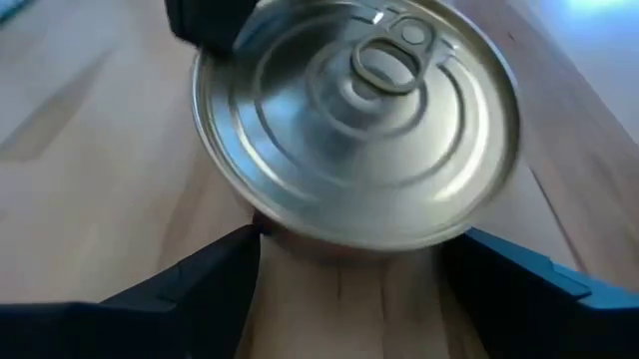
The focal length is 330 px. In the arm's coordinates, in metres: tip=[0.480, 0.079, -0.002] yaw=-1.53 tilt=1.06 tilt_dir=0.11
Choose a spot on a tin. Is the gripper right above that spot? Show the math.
Tin: at (360, 119)
Spot straight below the gripper: (357, 235)
Error right in the picture ≈ 0.003 m
Error up in the picture ≈ 0.009 m
Picture right, in the arm's axes = (cos(yaw), sin(yaw)) = (cos(-1.53), sin(-1.53)) = (0.041, -0.999)
Picture up, in the arm's axes = (-sin(yaw), cos(yaw)) = (0.999, 0.041)
Move = error right * picture right + error up * picture up = 0.003 * (0.041, -0.999) + 0.009 * (0.999, 0.041) = (0.009, -0.003) m
New position = tip + move = (0.480, 0.079) + (0.009, -0.003) = (0.489, 0.076) m
Distance to move = sqrt(0.009^2 + (-0.003)^2) = 0.009 m
Lined up (within 0.02 m)? 0.009 < 0.02, so yes
